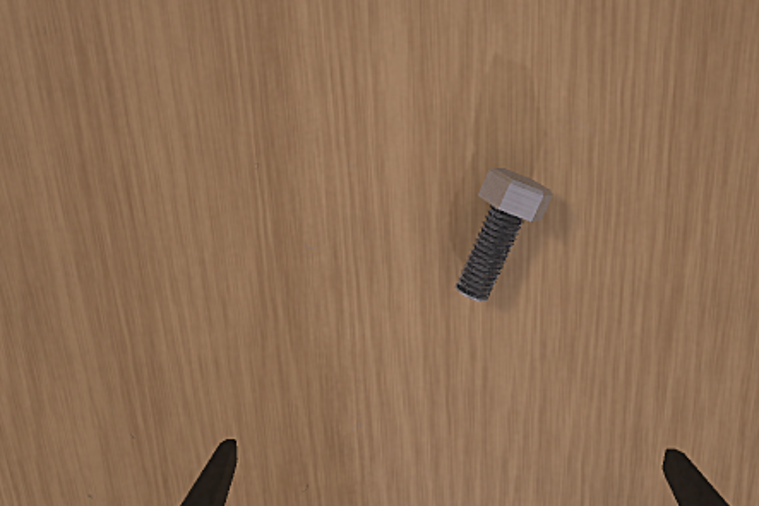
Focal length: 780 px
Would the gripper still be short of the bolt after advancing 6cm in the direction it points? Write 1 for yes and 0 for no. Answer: 1
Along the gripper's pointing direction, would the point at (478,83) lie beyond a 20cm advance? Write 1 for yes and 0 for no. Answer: 0
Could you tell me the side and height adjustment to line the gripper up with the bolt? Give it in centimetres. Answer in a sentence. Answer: Aligning the claw with the bolt in the end effector's frame takes 1.9cm right and 0.5cm up.
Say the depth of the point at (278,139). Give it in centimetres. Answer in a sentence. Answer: The point at (278,139) sits 20.2cm from the camera.
